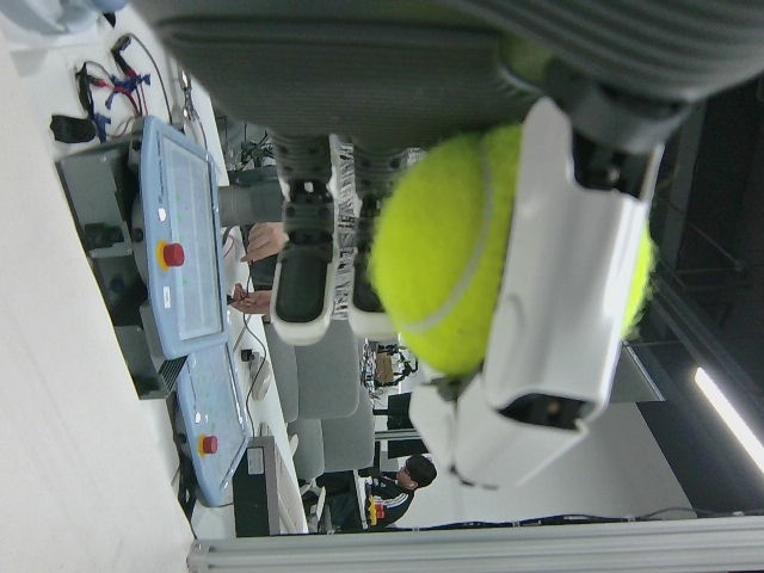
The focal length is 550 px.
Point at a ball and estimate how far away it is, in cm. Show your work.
Pixel: (438, 251)
Opposite edges: (422, 358), (457, 136)
Apparent size = √((457 - 422)² + (358 - 136)²) = 225 px
Real size ≈ 4.0 cm
Depth = focal length × real size / apparent size = 550 × 4.0 / 225 = 9.8 cm
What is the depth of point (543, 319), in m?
0.076
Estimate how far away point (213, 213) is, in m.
0.765
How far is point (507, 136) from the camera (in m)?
0.091
